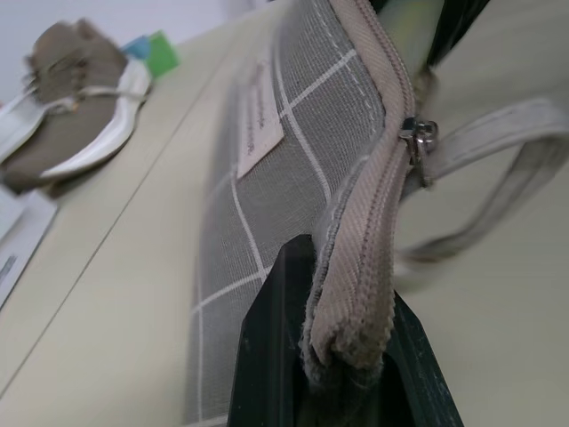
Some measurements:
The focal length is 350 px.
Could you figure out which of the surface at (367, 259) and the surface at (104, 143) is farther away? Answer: the surface at (104, 143)
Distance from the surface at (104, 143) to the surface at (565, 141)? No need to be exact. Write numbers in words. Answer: fifteen inches
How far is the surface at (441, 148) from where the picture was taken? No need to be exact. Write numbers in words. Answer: three inches
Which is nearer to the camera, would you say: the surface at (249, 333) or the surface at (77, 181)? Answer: the surface at (249, 333)
